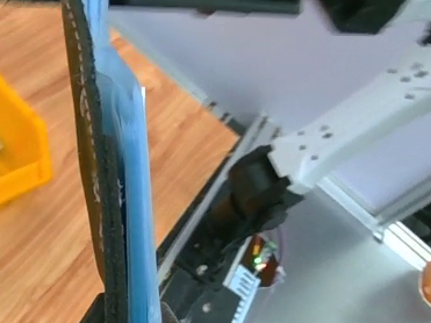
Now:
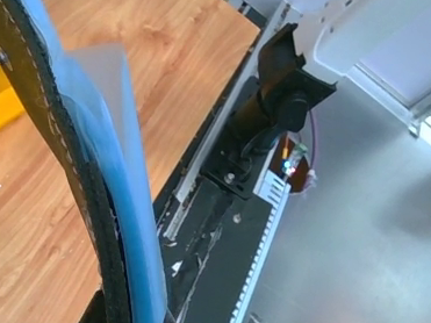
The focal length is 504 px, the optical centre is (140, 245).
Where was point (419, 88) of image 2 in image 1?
[385, 197]
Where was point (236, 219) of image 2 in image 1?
[205, 308]
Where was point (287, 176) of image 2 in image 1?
[257, 270]
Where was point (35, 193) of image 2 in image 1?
[18, 271]
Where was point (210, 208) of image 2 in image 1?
[182, 296]
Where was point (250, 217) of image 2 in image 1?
[219, 308]
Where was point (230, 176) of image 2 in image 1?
[203, 267]
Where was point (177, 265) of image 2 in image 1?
out of view
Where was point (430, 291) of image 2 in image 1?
out of view
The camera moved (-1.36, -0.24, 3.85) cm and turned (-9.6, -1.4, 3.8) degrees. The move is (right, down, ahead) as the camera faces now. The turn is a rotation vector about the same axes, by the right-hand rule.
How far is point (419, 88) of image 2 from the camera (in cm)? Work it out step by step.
In image 1: (385, 197)
Lens distortion: too large to triangulate
Estimated depth ≈ 81.4 cm
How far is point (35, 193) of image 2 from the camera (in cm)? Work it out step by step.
In image 1: (18, 271)
Lens distortion: small
With the camera's turn undone = (18, 271) rotated by (9.6, 1.4, -3.8) degrees = (30, 194)
Parallax in x = 30 - 35 = -5 px, too small to triangulate
Estimated depth ≈ 50.1 cm
